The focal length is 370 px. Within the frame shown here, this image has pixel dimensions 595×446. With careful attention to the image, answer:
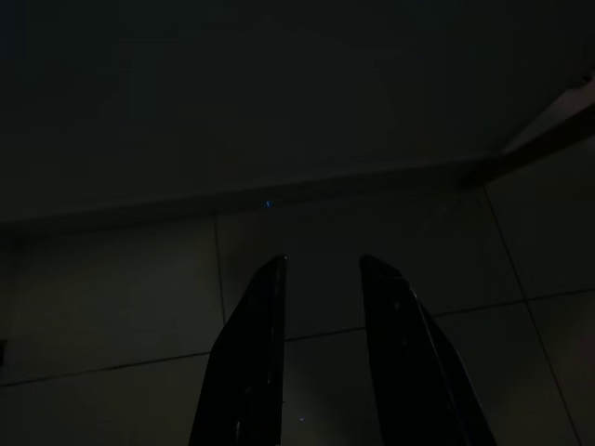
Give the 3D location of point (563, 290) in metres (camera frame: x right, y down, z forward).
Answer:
(0.571, 0.139, 0.795)

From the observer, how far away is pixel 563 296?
31.39 inches

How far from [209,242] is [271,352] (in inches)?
30.61

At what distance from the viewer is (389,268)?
0.09m

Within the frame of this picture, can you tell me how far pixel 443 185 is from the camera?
0.87 metres

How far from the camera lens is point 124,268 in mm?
828

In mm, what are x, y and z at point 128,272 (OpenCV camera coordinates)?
(-376, 105, 823)

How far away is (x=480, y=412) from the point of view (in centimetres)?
6.4

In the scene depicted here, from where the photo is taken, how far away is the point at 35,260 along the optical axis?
84.4 cm

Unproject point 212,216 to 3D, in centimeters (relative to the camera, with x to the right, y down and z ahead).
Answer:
(-19.5, -1.9, 84.9)

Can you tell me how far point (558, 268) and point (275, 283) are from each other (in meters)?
0.92

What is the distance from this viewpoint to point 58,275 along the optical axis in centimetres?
83.3

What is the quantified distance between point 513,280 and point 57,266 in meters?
1.01

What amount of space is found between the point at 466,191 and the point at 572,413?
0.48 metres

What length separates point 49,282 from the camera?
2.720 ft

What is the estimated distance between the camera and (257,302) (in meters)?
0.08
